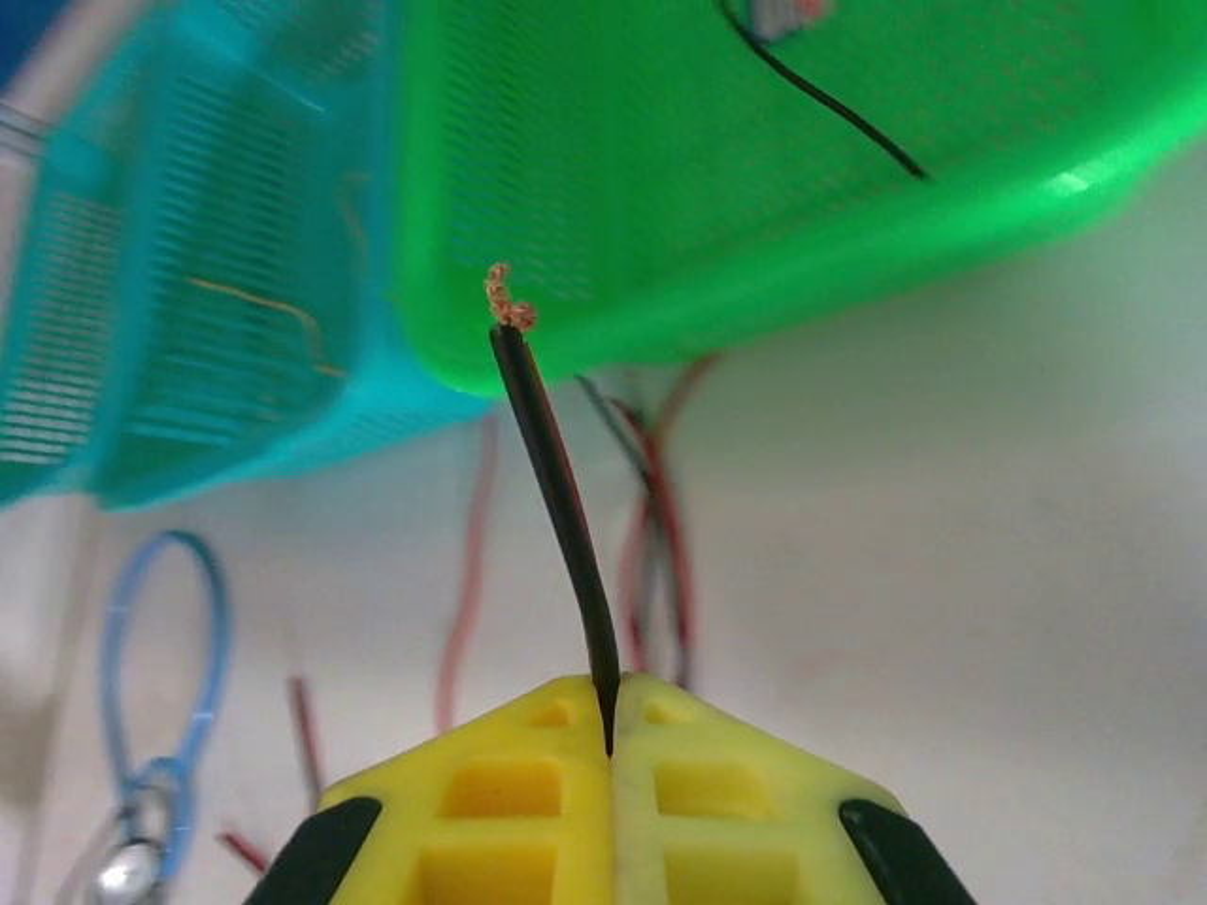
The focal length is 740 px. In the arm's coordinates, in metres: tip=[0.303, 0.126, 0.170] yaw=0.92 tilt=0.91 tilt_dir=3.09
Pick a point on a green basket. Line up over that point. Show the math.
Green basket: pixel (793, 210)
Going straight down, the gripper lands at: (927, 673)
Error right in the image: about -0.032 m
Error up in the image: about 0.169 m
Image right, in the arm's axes = (cos(yaw), sin(yaw)) = (cos(0.92), sin(0.92)) = (0.606, 0.796)
Image up, in the arm's axes = (-sin(yaw), cos(yaw)) = (-0.796, 0.606)
Move = error right * image right + error up * image up = -0.032 * (0.606, 0.796) + 0.169 * (-0.796, 0.606) = (-0.154, 0.077) m
Target = tip + move = (0.303, 0.126) + (-0.154, 0.077) = (0.149, 0.203) m
Distance to move = sqrt((-0.154)^2 + 0.077^2) = 0.172 m
Already lined up (within 0.02 m)? 0.172 >= 0.02, so no
